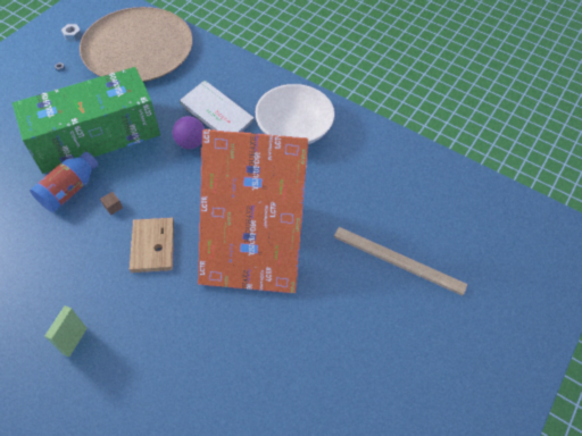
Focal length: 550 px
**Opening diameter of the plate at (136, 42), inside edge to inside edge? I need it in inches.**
~9 inches

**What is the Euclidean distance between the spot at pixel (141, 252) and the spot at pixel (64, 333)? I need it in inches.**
~7 inches

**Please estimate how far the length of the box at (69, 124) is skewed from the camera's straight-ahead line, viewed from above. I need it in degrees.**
~63 degrees

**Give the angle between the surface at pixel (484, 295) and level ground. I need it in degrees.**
~0 degrees

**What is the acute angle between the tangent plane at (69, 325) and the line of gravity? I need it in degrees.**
~0 degrees

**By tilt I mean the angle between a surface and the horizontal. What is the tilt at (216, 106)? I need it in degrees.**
~10 degrees

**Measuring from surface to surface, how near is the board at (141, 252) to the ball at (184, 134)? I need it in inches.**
~5 inches

